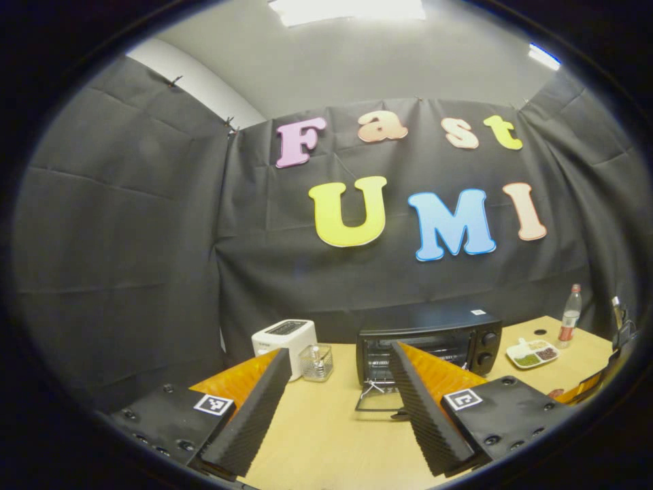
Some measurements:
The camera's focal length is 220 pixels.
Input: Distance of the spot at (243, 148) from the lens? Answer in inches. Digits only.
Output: 48.4
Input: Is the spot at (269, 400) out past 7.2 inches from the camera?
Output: No.
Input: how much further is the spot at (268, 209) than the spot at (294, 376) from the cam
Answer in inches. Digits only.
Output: 20.3
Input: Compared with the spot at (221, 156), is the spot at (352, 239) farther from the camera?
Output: No.
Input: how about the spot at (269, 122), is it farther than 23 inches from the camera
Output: Yes.
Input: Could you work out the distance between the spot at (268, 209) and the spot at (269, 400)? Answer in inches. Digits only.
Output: 41.4
